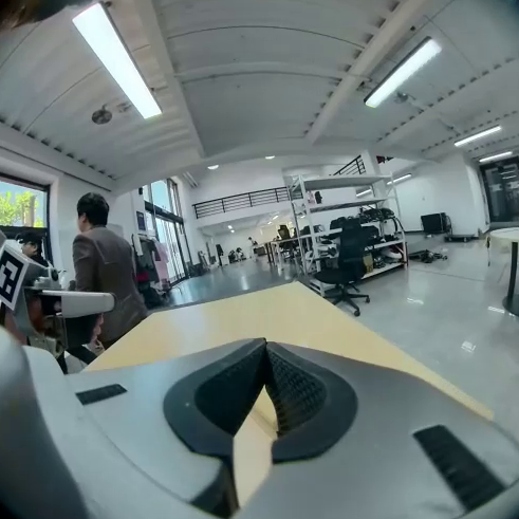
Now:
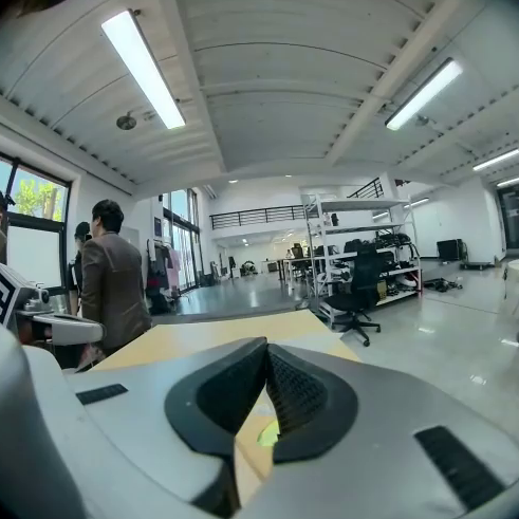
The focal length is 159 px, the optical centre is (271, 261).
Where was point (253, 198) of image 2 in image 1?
[235, 183]
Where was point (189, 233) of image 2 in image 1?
[173, 224]
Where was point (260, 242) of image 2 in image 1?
[246, 227]
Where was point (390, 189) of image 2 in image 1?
[372, 166]
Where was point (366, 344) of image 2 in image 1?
[356, 313]
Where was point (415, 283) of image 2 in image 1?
[401, 255]
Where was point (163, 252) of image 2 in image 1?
[149, 245]
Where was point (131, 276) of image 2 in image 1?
[123, 267]
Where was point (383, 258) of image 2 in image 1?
[367, 232]
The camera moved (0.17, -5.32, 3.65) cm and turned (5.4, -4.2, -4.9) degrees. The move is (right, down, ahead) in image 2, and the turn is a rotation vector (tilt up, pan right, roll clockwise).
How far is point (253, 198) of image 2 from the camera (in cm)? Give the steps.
Same point in image 1: (235, 183)
Lens distortion: too large to triangulate
Depth ≈ 472.5 cm
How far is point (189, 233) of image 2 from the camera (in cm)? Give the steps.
Same point in image 1: (173, 224)
Lens distortion: too large to triangulate
Depth ≈ 475.3 cm
